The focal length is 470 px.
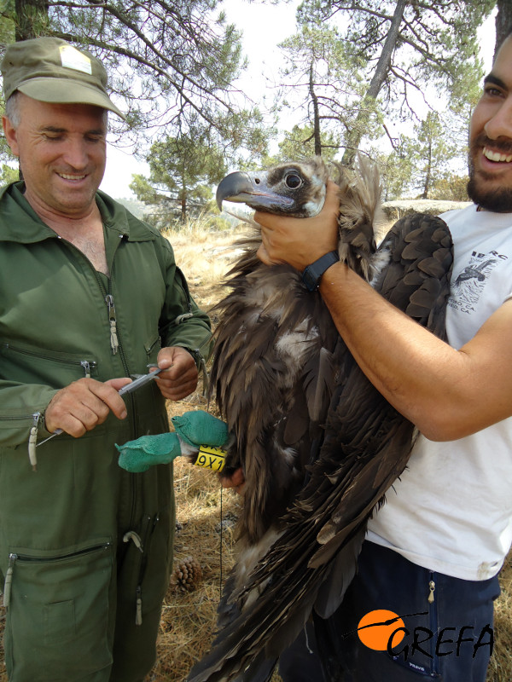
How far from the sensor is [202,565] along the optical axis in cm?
329

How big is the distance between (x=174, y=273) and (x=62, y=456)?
0.95 m

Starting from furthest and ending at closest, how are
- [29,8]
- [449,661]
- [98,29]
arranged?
[98,29] > [29,8] > [449,661]

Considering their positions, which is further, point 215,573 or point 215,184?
point 215,184

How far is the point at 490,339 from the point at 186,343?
3.97 feet

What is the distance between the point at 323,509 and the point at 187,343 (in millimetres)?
904

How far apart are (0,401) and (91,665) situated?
1084 millimetres

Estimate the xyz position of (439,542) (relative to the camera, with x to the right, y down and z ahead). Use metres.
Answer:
(0.52, 0.57, 1.32)

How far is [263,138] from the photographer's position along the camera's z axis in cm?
587

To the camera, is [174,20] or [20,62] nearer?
[20,62]

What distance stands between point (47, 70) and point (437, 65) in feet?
33.5

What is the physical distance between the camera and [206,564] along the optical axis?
130 inches

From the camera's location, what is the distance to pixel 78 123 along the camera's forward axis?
181 cm

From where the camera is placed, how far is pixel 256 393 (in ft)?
5.38

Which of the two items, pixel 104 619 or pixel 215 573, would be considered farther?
pixel 215 573

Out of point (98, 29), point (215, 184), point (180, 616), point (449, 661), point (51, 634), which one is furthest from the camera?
point (215, 184)

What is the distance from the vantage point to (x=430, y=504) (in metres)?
1.34

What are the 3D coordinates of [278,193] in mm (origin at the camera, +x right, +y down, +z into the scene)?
(73, -474, 1513)

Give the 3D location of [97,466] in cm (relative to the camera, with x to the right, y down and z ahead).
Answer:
(-59, 47, 177)

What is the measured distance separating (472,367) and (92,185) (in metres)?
1.56

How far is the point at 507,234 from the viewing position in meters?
1.29

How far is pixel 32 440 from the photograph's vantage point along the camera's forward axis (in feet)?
4.89

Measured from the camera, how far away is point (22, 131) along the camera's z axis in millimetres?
1789
